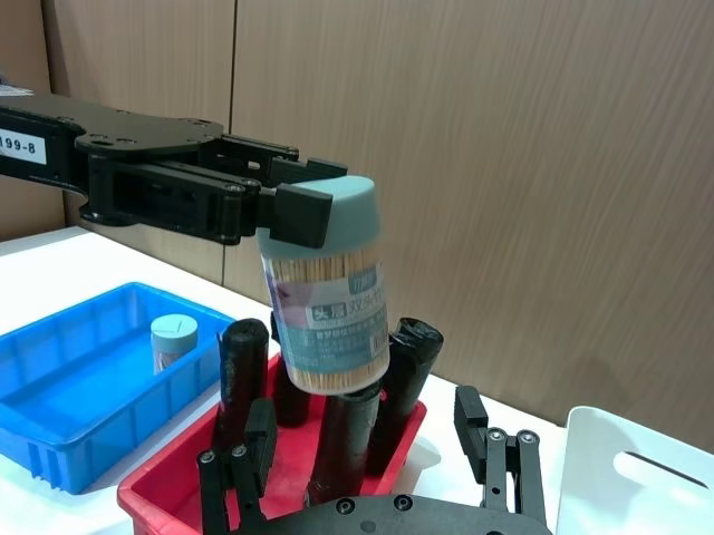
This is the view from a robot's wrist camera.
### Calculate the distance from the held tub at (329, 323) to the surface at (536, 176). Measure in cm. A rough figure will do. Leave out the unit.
42

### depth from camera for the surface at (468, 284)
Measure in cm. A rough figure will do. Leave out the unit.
57

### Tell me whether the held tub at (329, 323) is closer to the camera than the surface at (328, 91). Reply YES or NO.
YES

